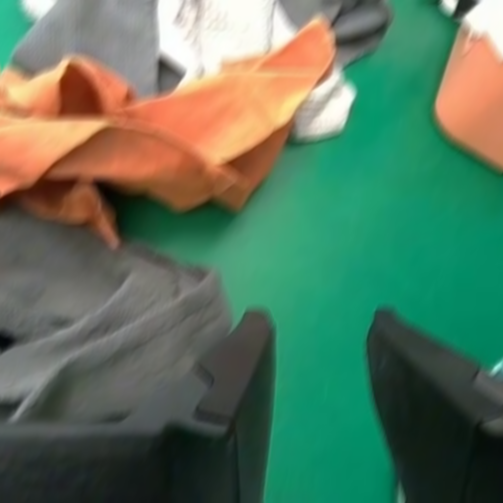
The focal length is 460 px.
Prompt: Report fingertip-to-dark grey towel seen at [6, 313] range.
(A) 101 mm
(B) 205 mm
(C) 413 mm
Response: (B) 205 mm

